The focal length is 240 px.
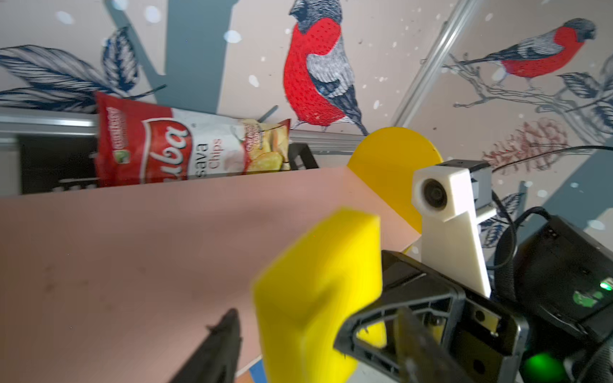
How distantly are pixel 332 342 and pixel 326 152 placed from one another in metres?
0.493

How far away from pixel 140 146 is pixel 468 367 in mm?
350

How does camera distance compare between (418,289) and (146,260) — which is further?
(146,260)

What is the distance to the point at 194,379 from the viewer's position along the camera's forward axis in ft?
0.216

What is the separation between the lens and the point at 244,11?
0.352 m

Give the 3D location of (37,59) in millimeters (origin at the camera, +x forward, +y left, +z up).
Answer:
(266, 288, 133)

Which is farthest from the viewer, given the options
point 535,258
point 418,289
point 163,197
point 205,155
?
point 205,155

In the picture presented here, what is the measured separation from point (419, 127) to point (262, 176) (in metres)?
0.582

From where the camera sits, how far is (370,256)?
0.128m

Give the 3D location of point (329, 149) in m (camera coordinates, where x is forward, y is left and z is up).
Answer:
(0.590, -0.057, 0.097)

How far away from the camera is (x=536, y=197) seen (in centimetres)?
55.3

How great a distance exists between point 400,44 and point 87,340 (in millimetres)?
708

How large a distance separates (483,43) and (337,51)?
1.366 ft

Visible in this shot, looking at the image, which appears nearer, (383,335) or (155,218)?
(383,335)

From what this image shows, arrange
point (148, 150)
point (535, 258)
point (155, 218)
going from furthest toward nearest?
point (148, 150) → point (155, 218) → point (535, 258)

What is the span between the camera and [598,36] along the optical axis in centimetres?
44.9

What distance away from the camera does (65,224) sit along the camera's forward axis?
20.6 cm

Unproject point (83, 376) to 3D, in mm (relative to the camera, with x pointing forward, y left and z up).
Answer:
(150, 127, -98)

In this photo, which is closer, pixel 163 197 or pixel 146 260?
pixel 146 260

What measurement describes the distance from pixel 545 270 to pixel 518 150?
53.4 centimetres

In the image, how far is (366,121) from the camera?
70.0cm

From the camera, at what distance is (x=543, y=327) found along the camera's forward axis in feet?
0.620

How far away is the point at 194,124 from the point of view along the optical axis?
315 millimetres
